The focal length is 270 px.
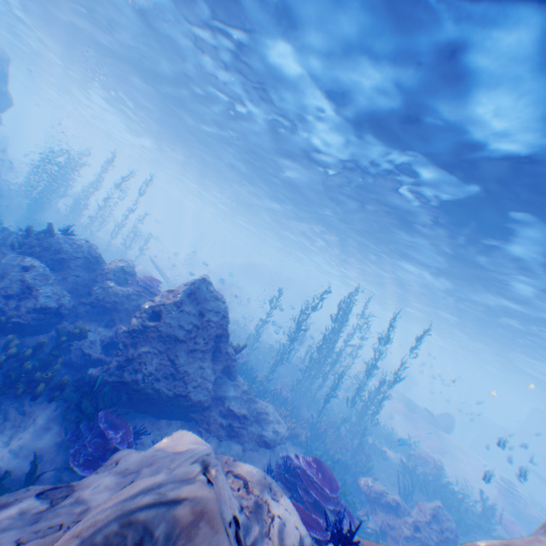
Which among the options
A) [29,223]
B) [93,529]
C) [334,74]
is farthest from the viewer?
[29,223]

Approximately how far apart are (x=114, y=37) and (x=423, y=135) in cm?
1681

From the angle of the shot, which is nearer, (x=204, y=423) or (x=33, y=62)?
(x=204, y=423)

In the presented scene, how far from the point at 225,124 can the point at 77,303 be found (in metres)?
13.1

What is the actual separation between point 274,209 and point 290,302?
2272 cm

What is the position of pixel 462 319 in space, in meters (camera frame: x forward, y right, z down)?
(26.47, 18.40, 4.51)

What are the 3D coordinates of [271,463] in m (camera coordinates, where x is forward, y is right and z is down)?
(8.39, -0.04, 5.86)

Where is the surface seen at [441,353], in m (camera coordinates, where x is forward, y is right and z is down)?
(57.34, 35.39, 16.93)

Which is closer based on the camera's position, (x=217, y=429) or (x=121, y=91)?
(x=217, y=429)

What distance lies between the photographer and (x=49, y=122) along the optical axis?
7219cm

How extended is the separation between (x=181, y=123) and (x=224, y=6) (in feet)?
42.8

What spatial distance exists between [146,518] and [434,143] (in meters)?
11.7

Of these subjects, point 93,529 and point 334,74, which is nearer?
point 93,529

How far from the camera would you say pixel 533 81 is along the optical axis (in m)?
6.29

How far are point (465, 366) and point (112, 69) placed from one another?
229 feet

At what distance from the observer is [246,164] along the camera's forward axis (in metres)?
21.0

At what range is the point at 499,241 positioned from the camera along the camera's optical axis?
1235cm

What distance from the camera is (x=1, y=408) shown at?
6.07m

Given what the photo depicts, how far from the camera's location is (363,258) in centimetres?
2631

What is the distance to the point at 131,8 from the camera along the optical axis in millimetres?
11820

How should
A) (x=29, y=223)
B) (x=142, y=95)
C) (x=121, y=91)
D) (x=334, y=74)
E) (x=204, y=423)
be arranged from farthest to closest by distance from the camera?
(x=121, y=91)
(x=142, y=95)
(x=29, y=223)
(x=334, y=74)
(x=204, y=423)

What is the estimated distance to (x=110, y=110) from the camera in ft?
93.2

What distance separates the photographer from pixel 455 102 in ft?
25.3
